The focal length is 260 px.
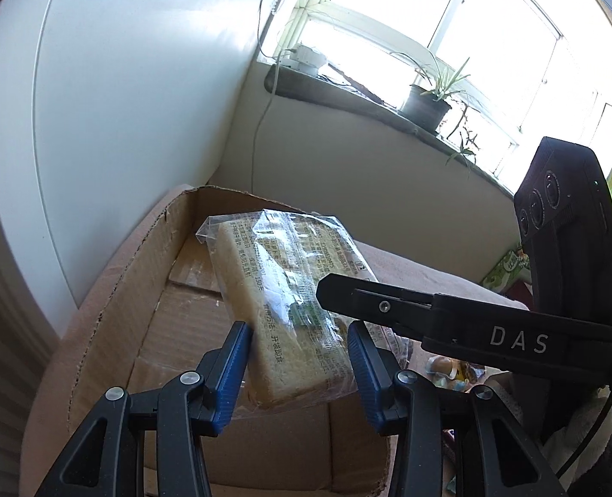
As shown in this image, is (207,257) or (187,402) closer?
(187,402)

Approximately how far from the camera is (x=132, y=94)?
16.3cm

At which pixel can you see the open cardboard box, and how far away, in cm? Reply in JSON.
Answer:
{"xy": [151, 317], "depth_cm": 18.3}

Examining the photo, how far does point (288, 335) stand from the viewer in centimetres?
11.2

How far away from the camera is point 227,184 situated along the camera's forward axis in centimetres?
73.0

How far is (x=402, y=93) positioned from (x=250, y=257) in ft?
4.762

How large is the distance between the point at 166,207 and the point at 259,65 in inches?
21.36

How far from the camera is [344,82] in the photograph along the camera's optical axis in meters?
0.946

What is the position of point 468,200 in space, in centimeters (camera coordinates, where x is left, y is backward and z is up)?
(-55.6, -77.5, 16.8)

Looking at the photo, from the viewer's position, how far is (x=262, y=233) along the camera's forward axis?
14.2 centimetres

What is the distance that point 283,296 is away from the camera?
0.401 feet

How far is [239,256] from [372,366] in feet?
0.265

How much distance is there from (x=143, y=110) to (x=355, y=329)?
0.855 ft

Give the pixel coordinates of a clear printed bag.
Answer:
(282, 300)

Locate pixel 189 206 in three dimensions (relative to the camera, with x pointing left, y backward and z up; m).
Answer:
(0.117, -0.247, 0.043)

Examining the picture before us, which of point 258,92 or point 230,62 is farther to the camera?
point 258,92

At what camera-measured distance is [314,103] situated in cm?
60.4

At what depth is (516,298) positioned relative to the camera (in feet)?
2.807

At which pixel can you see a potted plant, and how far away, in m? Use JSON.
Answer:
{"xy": [428, 103], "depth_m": 0.624}

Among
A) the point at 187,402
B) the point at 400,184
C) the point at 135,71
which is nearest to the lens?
the point at 187,402
